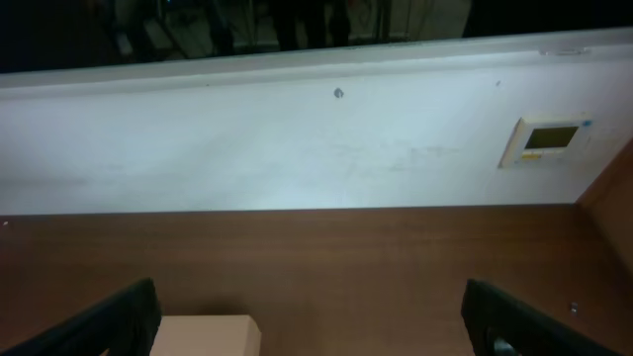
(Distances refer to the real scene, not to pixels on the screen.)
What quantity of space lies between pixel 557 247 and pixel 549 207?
119 mm

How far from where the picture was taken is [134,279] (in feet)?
2.40

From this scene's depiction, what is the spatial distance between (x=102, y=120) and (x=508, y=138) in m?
0.83

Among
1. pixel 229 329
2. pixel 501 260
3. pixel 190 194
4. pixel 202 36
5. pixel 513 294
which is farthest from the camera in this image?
pixel 190 194

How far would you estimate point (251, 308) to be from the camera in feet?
2.17

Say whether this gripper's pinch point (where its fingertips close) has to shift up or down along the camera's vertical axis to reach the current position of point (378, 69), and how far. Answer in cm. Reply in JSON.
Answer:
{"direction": "up", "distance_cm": 21.7}

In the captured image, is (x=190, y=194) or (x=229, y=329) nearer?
(x=229, y=329)

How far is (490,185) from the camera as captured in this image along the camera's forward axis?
74.0 centimetres

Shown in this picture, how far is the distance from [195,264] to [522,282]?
710mm

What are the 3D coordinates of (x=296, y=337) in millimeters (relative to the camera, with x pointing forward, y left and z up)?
(614, 33, -309)

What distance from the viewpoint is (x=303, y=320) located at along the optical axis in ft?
2.08

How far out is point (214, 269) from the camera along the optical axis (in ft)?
2.41

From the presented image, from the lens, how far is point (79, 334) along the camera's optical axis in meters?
0.06

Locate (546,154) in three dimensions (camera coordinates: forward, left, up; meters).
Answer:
(0.664, -0.486, 0.046)

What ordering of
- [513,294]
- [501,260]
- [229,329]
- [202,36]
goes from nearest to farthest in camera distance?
[229,329]
[202,36]
[513,294]
[501,260]

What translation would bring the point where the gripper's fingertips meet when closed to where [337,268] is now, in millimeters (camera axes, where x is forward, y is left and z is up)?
(614, -54, -168)

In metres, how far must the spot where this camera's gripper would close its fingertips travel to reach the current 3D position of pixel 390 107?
0.55

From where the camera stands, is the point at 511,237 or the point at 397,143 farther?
the point at 511,237

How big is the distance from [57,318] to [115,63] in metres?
0.55

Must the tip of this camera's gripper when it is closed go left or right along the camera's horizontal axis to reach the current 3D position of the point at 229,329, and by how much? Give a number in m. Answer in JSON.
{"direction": "left", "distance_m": 0.140}

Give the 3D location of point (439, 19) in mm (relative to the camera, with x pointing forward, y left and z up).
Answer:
(551, -218, 273)

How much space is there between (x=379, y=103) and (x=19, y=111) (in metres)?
0.72

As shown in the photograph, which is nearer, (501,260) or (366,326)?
(366,326)

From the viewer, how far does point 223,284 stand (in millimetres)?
706

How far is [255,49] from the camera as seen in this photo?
0.60 metres

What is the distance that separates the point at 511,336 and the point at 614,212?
0.87 m

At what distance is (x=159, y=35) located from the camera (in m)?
0.59
